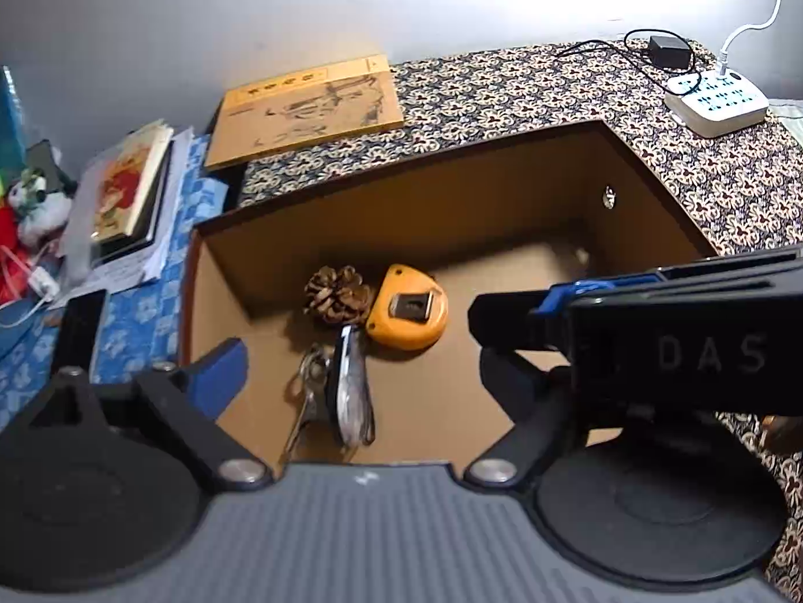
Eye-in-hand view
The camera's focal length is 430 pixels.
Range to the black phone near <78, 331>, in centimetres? The camera is 38.6 centimetres from the black phone near <78, 331>.
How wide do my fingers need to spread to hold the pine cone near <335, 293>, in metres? Approximately 0.051 metres.
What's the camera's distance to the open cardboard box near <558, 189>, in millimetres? Its depth is about 322 millimetres.
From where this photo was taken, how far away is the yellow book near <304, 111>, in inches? It's roughly 20.7 inches from the lens.
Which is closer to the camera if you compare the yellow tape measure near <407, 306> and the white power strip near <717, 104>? The yellow tape measure, it seems.
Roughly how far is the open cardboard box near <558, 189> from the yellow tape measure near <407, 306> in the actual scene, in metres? ~0.153 metres
